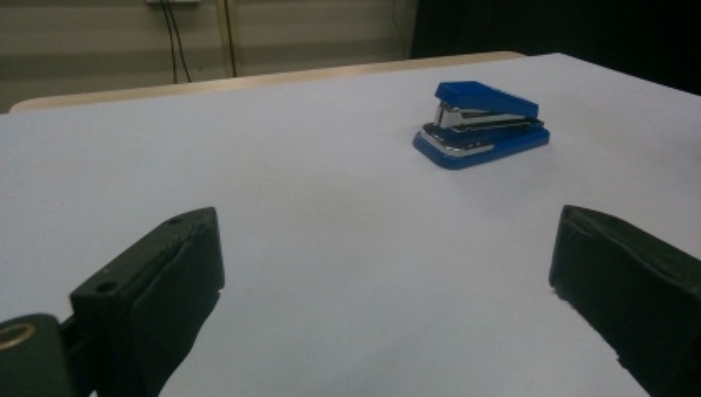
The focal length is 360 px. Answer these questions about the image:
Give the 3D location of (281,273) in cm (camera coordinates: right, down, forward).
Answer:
(-3.8, 4.1, 19.8)

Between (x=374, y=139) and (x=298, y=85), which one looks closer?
(x=374, y=139)

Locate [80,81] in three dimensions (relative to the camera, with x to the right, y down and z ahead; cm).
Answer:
(-88.1, -38.0, 115.8)

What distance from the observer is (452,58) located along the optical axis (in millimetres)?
633

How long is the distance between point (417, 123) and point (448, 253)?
18.3cm

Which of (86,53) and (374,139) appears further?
(86,53)

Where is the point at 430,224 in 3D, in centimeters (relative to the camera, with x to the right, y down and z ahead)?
(5.3, 1.7, 23.9)

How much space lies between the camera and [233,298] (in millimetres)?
182

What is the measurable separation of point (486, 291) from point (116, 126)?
12.87 inches

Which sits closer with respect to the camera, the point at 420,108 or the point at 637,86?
the point at 420,108

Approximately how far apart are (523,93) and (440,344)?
1.291ft

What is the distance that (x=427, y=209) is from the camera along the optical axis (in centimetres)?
25.2

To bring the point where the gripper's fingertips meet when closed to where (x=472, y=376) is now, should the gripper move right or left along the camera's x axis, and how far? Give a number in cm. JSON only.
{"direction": "right", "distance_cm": 4.4}

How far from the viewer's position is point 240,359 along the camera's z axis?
0.157 metres

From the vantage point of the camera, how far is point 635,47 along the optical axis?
0.794 meters

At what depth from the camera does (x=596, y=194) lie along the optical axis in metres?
0.282

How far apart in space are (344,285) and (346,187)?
9.0 cm

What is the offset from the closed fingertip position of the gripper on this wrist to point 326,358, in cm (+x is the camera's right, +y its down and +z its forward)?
(-2.1, 6.4, 4.7)

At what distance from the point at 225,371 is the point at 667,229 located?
0.299 m

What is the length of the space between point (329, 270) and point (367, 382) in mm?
65

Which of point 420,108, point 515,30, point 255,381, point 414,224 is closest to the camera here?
point 255,381

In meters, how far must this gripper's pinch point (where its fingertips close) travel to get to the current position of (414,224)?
0.129

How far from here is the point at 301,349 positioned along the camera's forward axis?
0.163 metres

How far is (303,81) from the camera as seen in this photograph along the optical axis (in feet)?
1.401

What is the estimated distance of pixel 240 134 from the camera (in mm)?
318

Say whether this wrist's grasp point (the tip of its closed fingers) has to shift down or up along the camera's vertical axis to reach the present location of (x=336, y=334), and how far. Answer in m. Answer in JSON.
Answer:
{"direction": "down", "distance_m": 0.057}

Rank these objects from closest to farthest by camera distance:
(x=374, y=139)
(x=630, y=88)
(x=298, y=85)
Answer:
(x=374, y=139) → (x=298, y=85) → (x=630, y=88)
